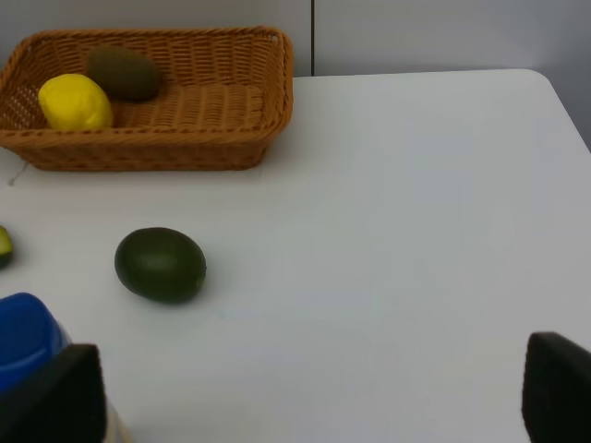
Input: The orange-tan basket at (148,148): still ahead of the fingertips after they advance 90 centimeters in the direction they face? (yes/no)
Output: no
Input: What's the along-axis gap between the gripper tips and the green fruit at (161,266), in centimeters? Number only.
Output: 28.4
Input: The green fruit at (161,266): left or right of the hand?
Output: left
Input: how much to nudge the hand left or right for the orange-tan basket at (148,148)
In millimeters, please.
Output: left 128
